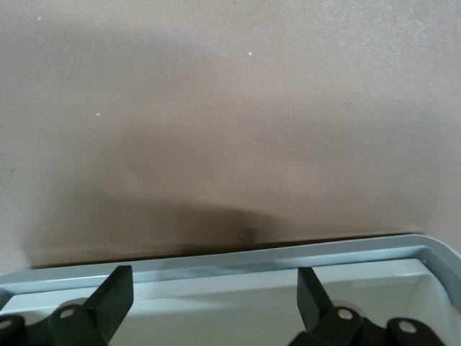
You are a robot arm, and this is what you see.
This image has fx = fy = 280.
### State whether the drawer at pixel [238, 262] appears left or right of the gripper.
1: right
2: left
1

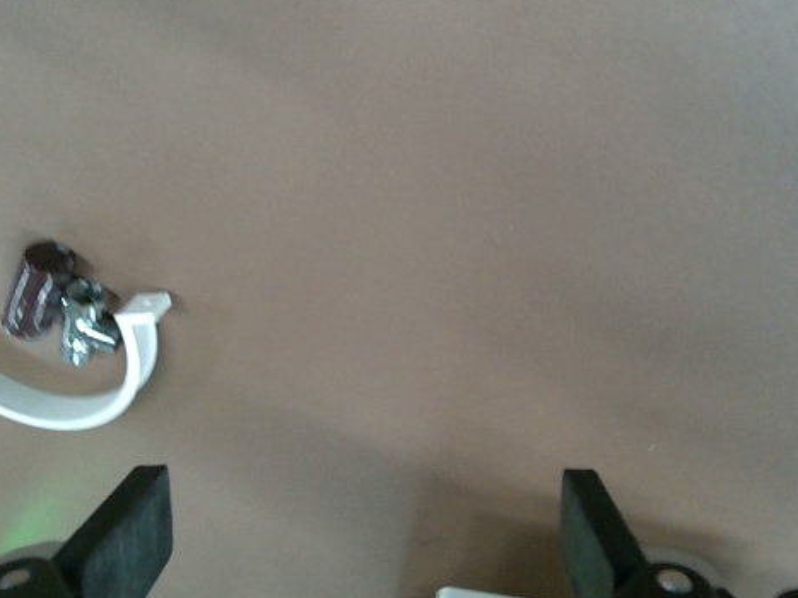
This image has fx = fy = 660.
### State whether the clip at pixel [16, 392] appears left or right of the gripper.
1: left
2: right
1

